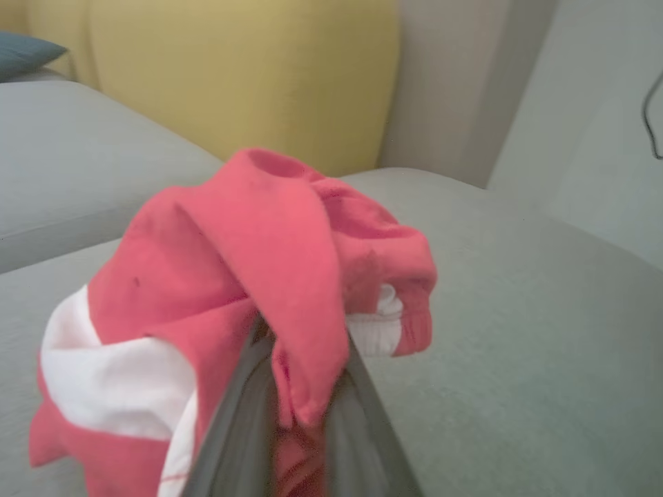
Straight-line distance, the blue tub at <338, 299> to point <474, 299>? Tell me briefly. The camera can't see the blue tub from here.
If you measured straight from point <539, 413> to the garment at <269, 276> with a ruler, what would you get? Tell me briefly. I get 261 millimetres.
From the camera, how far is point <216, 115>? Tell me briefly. Depth: 712 millimetres.
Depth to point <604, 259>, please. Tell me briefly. The camera is 467 millimetres from point <604, 259>.
